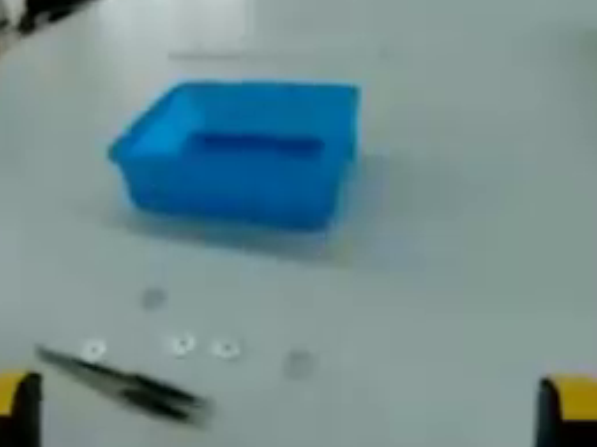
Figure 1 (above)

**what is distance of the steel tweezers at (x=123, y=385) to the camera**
~0.252 meters

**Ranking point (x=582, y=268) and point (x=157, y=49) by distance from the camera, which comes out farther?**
point (x=157, y=49)

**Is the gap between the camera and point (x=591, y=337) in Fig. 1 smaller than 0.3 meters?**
yep

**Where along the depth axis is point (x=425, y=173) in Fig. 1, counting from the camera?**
~0.369 meters

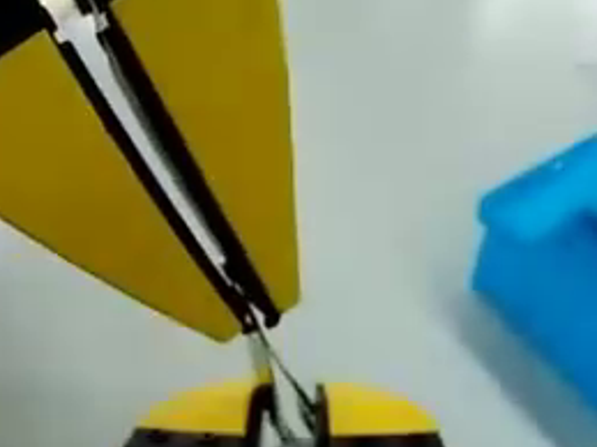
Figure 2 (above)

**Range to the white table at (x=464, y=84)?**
~0.408 meters

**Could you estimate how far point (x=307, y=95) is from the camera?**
~0.402 meters

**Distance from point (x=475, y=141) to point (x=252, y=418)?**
~0.307 meters

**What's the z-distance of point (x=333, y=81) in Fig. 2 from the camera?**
~0.418 meters

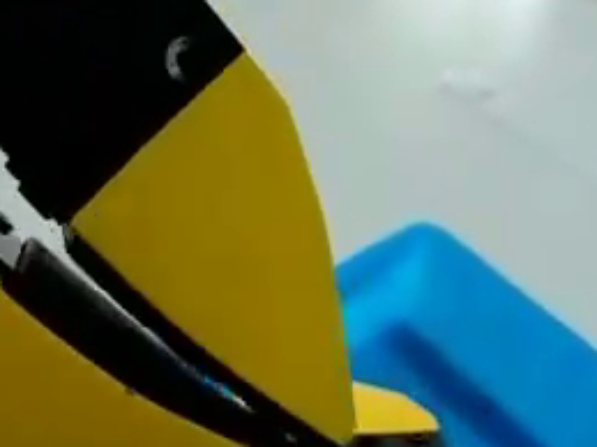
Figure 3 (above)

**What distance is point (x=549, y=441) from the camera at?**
~0.161 meters

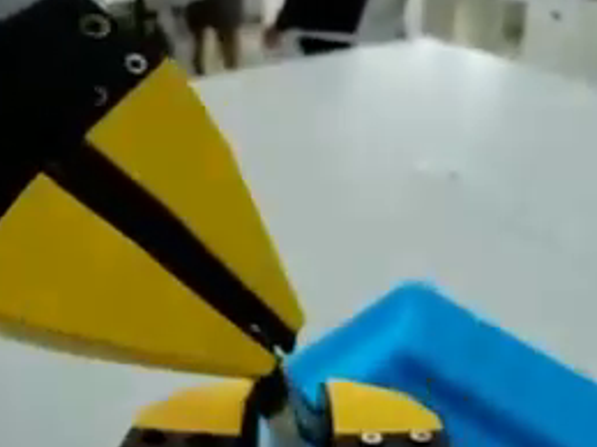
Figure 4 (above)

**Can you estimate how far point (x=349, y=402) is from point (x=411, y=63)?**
~0.870 meters

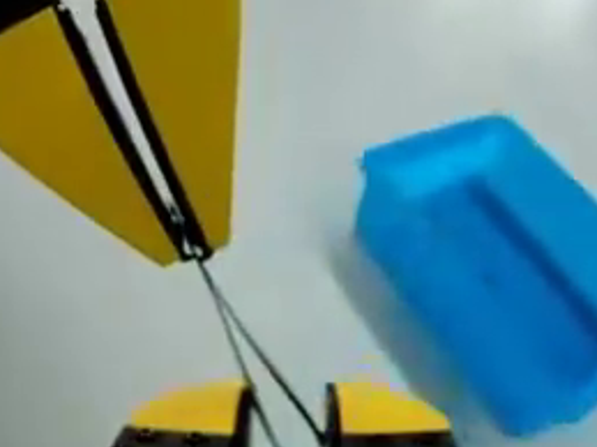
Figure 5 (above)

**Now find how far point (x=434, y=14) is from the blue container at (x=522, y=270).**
~0.344 meters

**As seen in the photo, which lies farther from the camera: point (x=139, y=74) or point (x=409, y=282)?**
point (x=409, y=282)

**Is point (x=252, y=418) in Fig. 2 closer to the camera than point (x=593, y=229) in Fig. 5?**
yep

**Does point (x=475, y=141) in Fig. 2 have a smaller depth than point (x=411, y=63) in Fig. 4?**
yep

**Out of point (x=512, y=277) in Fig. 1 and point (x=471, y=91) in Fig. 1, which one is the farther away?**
point (x=471, y=91) in Fig. 1

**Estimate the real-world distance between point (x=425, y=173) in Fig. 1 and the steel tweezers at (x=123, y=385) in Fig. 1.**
~0.261 meters

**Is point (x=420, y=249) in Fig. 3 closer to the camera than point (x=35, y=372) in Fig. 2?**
yep

